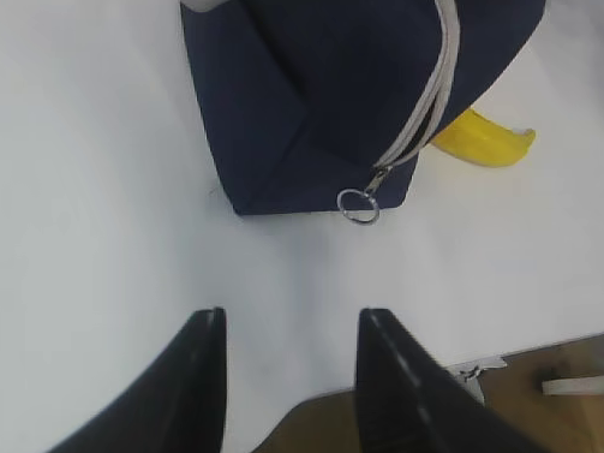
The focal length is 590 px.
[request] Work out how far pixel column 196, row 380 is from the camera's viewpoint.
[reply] Looks like 9 centimeters.
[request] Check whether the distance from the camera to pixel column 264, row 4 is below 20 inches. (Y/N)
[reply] Y
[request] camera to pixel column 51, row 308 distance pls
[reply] Approximately 35 centimeters.
